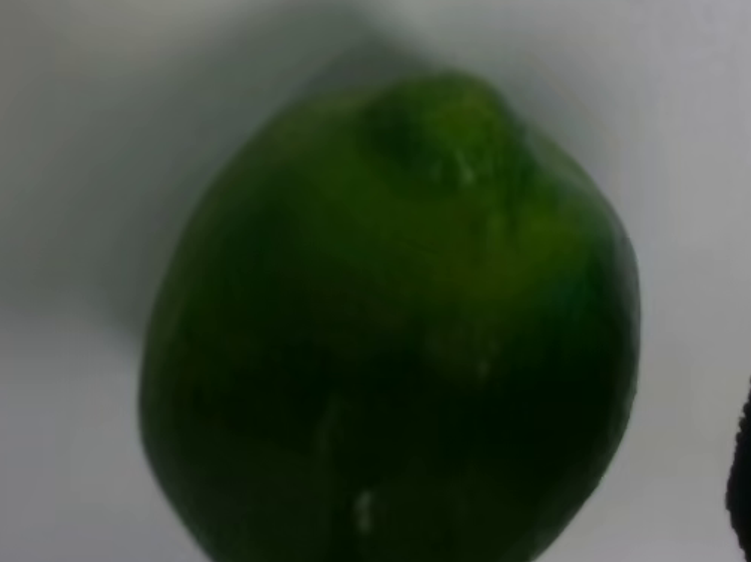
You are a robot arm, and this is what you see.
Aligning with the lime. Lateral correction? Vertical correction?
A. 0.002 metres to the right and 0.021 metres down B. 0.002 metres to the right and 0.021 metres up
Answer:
B
